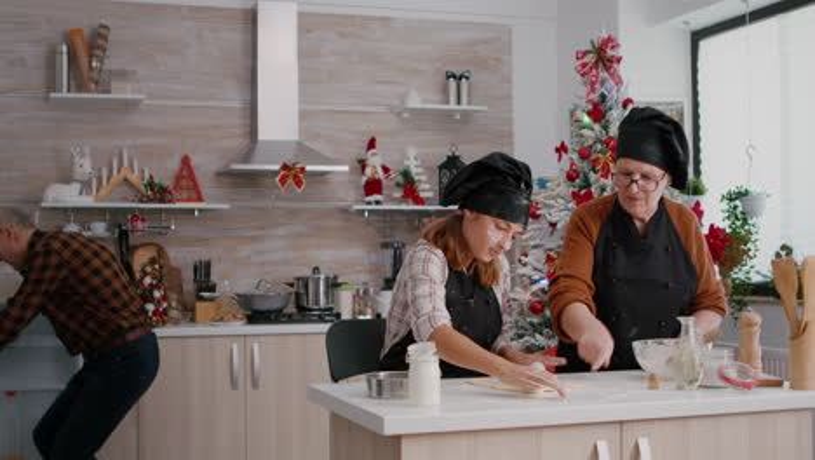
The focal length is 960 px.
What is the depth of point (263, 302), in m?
4.98
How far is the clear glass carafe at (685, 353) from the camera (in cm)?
233.2
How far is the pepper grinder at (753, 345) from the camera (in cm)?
252.1
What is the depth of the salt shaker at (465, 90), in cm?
575.0
